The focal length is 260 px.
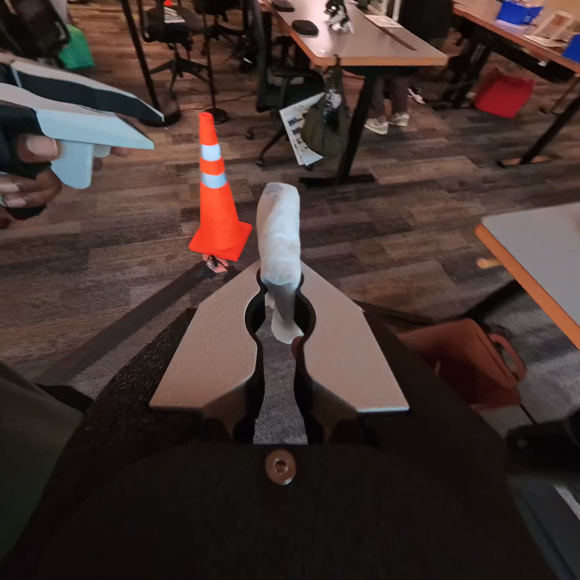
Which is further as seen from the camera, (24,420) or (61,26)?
(61,26)

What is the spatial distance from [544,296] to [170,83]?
3160mm

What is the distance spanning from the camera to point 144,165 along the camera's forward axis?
1.874 metres

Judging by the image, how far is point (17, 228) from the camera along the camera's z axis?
145.4 centimetres

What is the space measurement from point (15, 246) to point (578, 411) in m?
2.366

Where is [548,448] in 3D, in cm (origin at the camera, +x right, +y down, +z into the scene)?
(62.6, 38.4, 66.3)

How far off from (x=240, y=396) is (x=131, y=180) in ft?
7.156

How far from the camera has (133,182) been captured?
5.795 feet

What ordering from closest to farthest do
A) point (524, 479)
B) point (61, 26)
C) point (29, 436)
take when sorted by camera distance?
point (29, 436) → point (524, 479) → point (61, 26)

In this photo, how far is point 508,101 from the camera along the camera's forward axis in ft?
9.134

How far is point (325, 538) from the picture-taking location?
42 millimetres

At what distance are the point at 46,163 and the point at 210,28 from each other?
446.8 cm

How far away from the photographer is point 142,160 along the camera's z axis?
6.228 feet

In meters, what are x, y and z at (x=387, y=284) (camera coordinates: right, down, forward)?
(0.561, -0.031, 1.531)

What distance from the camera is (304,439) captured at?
1066 millimetres

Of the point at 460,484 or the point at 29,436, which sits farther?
the point at 29,436

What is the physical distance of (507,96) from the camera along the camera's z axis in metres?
2.749

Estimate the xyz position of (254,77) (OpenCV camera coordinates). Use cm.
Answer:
(-40.8, -238.6, 286.7)

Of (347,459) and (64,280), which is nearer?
(347,459)

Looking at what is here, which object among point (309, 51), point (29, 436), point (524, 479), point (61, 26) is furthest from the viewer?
point (61, 26)

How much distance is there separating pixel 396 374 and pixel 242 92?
3.357m

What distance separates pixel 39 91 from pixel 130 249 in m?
1.472

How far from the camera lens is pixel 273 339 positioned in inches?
50.44
